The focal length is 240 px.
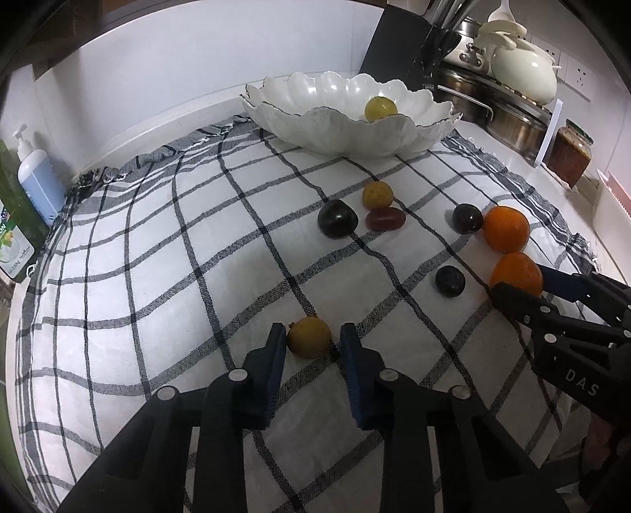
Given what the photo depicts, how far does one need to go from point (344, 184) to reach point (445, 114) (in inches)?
7.80

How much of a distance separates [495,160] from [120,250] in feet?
1.66

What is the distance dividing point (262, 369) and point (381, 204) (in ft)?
0.50

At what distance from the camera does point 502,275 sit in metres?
0.13

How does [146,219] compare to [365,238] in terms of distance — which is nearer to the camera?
[365,238]

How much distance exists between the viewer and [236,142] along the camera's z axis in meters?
0.28

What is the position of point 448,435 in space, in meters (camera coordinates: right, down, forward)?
(0.041, 0.050, 0.052)

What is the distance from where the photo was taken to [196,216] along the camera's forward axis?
0.651 feet

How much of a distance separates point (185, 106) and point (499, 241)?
453 millimetres

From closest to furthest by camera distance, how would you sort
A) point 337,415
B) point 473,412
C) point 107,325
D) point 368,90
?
point 473,412 → point 337,415 → point 107,325 → point 368,90

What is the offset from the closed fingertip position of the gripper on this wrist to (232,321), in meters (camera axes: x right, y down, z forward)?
(-0.048, -0.002, 0.009)

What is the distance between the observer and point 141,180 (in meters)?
0.25

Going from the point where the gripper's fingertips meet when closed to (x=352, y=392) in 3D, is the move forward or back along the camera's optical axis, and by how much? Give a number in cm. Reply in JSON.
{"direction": "back", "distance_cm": 5.2}

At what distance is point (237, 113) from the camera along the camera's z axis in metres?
0.34

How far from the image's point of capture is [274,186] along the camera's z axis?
0.22 metres

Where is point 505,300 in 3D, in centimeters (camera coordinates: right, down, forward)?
(12.5, 2.0, 11.9)

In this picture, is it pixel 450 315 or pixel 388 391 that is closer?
pixel 388 391

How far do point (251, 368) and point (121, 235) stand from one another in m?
0.21

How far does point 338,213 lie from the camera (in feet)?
0.54

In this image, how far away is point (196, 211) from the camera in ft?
0.66

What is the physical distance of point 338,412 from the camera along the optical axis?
0.11 m

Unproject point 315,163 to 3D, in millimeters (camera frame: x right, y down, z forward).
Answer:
(3, -112, 243)

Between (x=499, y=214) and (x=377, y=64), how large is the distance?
0.38 meters

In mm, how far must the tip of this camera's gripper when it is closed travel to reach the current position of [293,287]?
34

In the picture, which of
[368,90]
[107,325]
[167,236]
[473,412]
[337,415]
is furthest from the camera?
[368,90]

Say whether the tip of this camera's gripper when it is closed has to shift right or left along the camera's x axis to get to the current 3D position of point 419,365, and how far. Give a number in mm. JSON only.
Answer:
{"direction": "right", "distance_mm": 61}

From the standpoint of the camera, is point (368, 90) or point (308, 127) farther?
point (368, 90)
